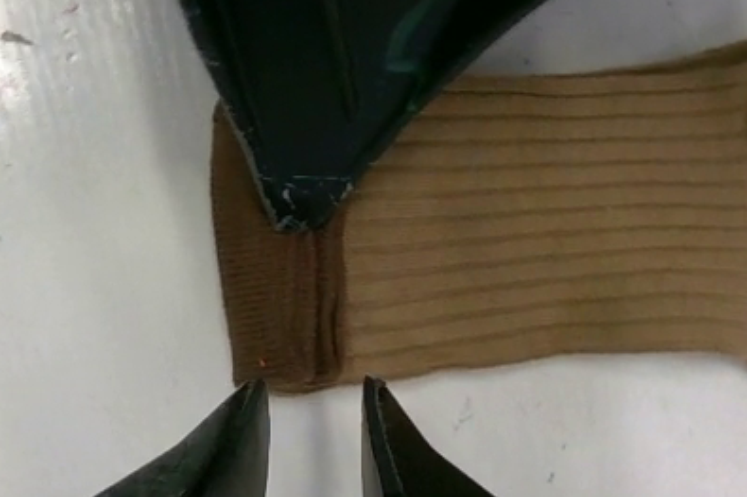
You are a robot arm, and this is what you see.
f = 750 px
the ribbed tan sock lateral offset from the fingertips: 0.114 m right.
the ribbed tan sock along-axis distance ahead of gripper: 0.077 m.
